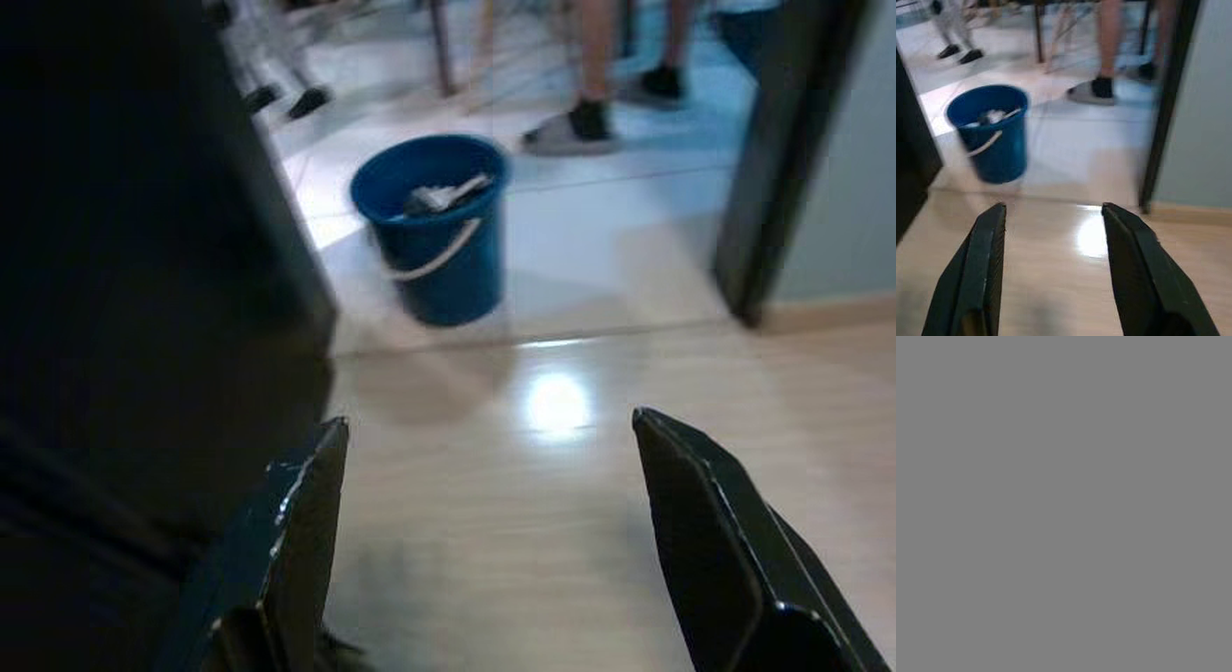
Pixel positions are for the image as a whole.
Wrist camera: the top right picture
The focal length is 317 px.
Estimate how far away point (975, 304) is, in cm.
6.8
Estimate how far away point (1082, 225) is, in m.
1.015
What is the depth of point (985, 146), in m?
1.018
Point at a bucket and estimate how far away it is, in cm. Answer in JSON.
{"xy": [990, 132], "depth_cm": 99.0}
